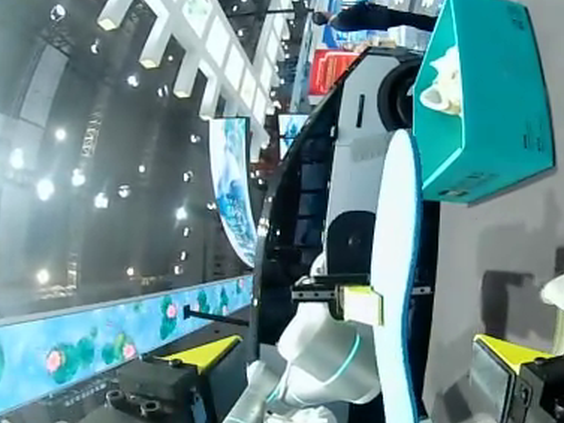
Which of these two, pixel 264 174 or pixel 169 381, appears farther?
pixel 264 174

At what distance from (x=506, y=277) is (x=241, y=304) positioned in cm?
739.7

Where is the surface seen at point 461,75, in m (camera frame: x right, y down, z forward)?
(0.220, -0.182, 0.334)

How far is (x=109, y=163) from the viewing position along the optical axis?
5.237m

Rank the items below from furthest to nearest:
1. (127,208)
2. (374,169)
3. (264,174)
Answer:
(264,174), (127,208), (374,169)

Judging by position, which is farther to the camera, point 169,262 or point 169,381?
point 169,262

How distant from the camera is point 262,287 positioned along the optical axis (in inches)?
111.69

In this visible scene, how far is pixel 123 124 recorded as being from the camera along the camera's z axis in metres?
5.365

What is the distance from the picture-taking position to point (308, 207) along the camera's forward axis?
2805mm

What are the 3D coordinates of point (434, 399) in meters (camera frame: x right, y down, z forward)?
(0.401, 0.535, 0.698)

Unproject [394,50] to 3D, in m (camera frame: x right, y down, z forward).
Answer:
(1.073, -1.715, 2.858)

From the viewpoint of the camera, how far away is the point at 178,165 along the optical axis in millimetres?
6645

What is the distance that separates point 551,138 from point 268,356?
2924 millimetres

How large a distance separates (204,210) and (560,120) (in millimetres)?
7375

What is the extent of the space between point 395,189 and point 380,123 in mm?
2686

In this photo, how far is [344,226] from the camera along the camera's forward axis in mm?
318

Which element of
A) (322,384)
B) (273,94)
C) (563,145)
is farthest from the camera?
(273,94)

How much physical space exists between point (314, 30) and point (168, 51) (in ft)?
11.472

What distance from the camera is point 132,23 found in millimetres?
4910

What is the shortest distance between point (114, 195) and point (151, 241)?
51.63 inches

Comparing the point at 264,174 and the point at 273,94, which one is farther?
the point at 273,94

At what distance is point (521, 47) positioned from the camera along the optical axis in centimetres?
32.3

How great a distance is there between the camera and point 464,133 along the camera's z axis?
326 millimetres
